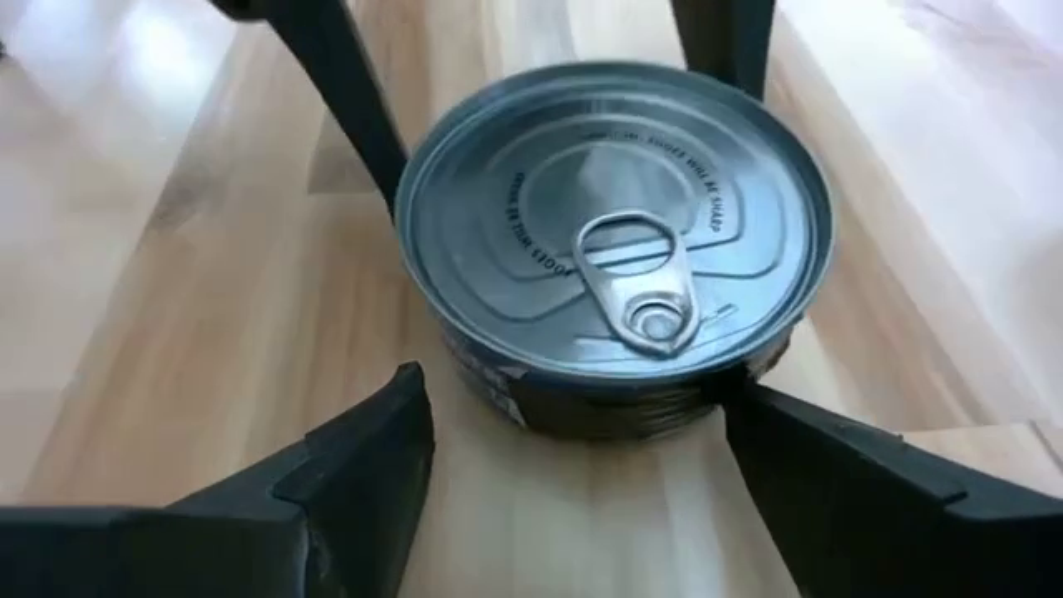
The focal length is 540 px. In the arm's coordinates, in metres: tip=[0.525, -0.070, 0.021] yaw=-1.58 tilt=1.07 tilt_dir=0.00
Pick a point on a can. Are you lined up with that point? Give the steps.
Can: pixel (615, 221)
Spot straight below the gripper: (591, 393)
Error right in the picture ≈ 0.004 m
Error up in the picture ≈ 0.020 m
Picture right, in the arm's axes = (cos(yaw), sin(yaw)) = (cos(-1.58), sin(-1.58)) = (-0.009, -1.000)
Picture up, in the arm's axes = (-sin(yaw), cos(yaw)) = (1.000, -0.009)
Move = error right · picture right + error up · picture up = 0.004 · (-0.009, -1.000) + 0.020 · (1.000, -0.009) = (0.020, -0.004) m
Goal = tip + move = (0.525, -0.070) + (0.020, -0.004) = (0.545, -0.074) m
Length of the move = √(0.020² + (-0.004)²) = 0.02040 m
Lined up (within 0.02 m)? 0.02040 ≥ 0.02, so no
